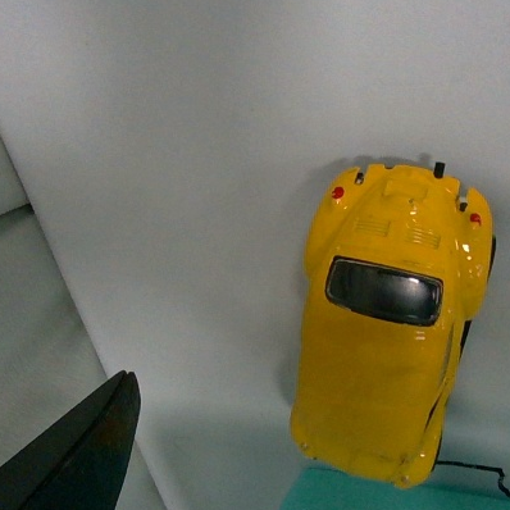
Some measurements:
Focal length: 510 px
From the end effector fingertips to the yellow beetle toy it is 2 centimeters.
